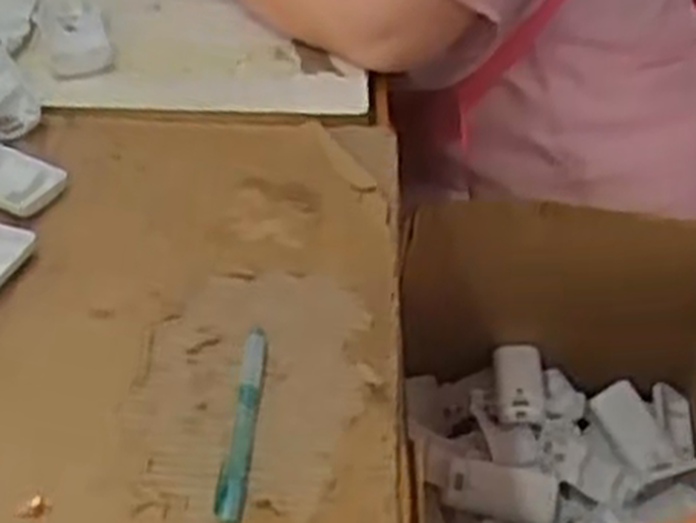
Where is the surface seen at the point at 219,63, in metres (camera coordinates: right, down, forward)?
(-0.090, -0.139, 0.792)

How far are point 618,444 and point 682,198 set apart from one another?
0.218 metres

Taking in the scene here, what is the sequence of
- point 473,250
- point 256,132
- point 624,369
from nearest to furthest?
point 256,132
point 473,250
point 624,369

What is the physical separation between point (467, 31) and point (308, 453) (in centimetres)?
34.7

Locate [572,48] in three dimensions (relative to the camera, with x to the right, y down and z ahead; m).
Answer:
(0.178, -0.169, 0.896)

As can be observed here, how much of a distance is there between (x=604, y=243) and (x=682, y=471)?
202 mm

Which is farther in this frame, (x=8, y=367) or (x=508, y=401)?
(x=508, y=401)

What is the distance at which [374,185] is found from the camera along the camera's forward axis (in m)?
0.704

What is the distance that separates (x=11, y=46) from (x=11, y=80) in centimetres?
5.3

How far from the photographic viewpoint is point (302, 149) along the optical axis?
0.729 metres

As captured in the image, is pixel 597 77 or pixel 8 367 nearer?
pixel 8 367

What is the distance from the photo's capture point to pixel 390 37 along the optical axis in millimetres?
760

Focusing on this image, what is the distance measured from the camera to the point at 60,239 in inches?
25.91

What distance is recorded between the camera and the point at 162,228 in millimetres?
675

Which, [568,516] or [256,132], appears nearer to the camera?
[256,132]

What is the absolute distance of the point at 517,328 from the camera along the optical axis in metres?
0.968

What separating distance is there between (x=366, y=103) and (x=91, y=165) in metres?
0.186

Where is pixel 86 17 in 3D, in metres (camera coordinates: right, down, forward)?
(-0.191, -0.178, 0.819)

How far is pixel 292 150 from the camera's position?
72.9 cm

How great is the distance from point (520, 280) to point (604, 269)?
67 millimetres

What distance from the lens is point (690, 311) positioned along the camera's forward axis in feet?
3.093

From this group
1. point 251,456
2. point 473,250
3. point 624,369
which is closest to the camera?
point 251,456

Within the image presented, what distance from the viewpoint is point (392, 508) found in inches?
21.51
